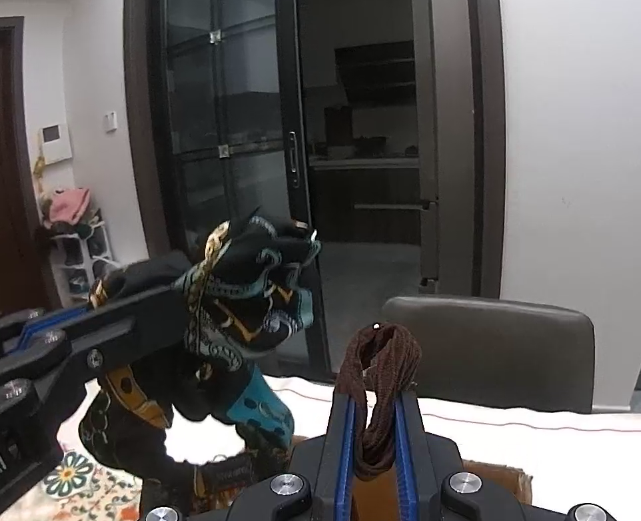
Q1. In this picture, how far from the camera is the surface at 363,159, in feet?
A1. 11.0 feet.

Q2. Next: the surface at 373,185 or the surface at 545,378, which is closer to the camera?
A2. The surface at 545,378.

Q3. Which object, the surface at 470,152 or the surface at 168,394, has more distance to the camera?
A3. The surface at 470,152.

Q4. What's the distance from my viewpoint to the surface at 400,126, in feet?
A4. 11.2 feet.

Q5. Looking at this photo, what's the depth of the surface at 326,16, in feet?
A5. 10.3 feet.

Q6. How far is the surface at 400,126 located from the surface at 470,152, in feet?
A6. 7.3 feet.

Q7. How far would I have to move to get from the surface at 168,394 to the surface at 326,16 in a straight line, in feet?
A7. 12.2 feet.

